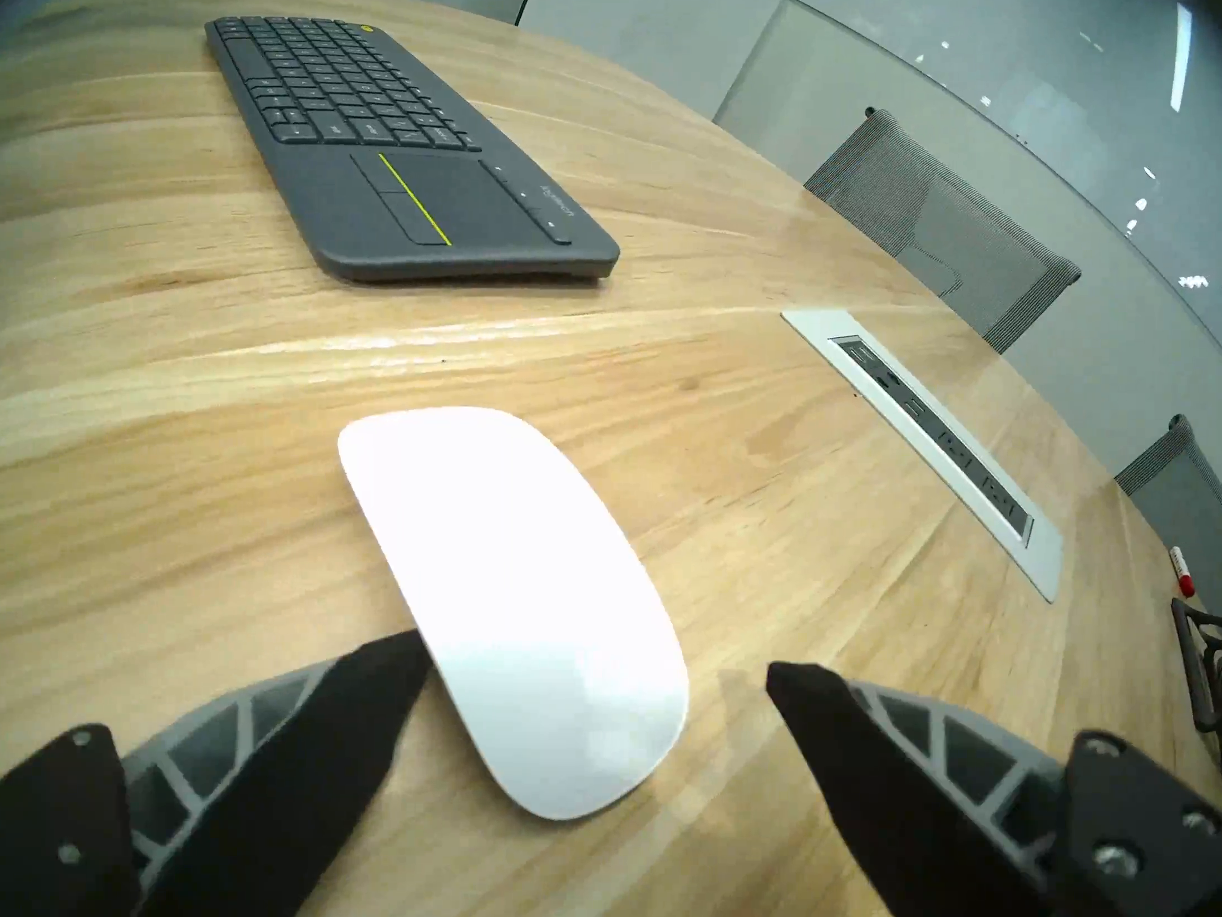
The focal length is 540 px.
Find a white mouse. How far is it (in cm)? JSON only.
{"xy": [535, 606], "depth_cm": 11.7}
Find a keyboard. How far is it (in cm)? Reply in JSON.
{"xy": [397, 180], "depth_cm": 21.2}
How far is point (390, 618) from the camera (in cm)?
11.7
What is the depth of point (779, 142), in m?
2.435
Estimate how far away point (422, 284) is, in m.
0.199
